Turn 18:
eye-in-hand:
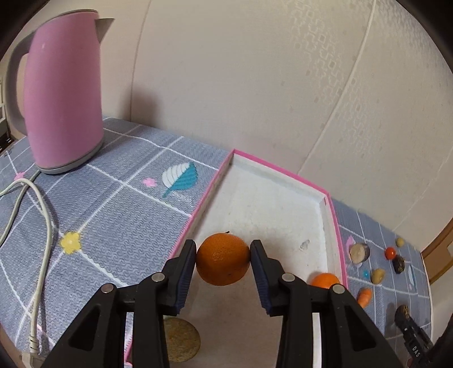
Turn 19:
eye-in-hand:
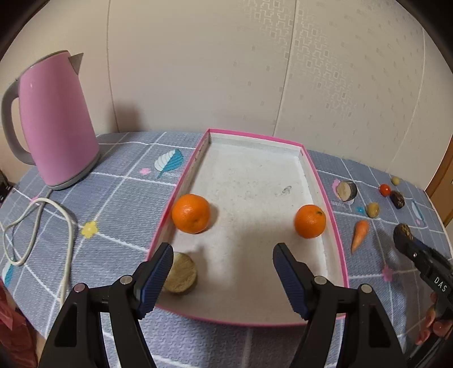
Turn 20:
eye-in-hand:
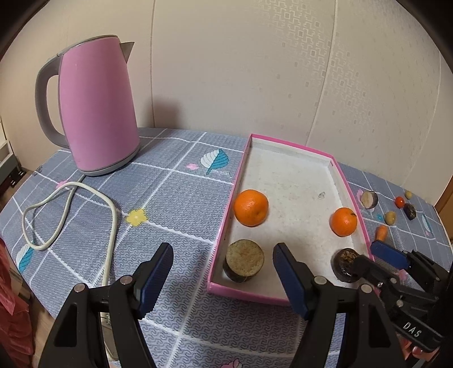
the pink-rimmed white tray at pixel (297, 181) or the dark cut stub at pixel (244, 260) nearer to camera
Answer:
The dark cut stub.
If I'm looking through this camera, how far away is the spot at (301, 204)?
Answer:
237mm.
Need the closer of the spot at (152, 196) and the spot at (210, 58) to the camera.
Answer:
The spot at (152, 196).
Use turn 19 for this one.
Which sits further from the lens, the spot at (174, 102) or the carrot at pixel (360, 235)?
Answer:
The spot at (174, 102).
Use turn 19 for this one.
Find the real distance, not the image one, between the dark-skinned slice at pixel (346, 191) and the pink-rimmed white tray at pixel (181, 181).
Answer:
251mm.
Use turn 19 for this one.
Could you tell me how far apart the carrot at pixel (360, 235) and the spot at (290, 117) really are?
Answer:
263mm.
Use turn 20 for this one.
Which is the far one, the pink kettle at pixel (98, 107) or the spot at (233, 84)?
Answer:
The spot at (233, 84).
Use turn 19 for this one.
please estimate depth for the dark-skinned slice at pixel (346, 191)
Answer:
229mm.
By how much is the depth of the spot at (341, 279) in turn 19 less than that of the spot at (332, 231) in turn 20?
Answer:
75mm.
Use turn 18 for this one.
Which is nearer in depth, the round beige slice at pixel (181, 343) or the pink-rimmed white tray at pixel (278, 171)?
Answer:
The round beige slice.
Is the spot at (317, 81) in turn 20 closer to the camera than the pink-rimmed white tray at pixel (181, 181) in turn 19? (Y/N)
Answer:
N.
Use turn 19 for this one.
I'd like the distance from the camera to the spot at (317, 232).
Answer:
170mm.
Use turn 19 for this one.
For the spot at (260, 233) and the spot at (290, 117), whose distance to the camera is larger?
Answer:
The spot at (290, 117).
